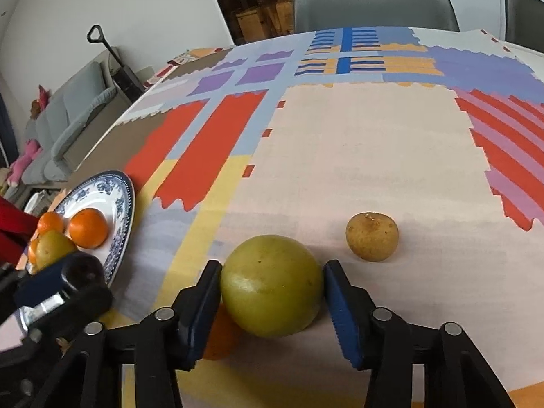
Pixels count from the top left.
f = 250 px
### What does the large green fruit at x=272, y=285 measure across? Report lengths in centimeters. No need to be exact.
Best guess: 4cm.

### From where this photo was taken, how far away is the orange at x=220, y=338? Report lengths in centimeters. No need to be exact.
That's 10cm.

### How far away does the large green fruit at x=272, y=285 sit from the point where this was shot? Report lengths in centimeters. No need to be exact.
Approximately 9cm.

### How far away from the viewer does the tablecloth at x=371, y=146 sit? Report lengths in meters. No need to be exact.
Estimated at 0.18m.

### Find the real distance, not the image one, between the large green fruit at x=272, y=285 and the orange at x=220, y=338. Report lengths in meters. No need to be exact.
0.04m or so.

